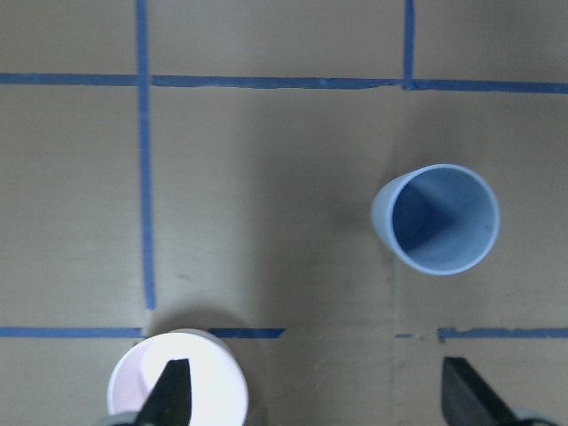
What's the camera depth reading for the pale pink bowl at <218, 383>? The camera is separated from the pale pink bowl at <218, 383> by 0.402 m.
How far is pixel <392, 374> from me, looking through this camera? Relative to the camera, pixel <392, 374> sits at a depth of 0.433 m.
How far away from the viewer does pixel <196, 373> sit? The distance from the camera to pixel <196, 373> is 0.406 m.
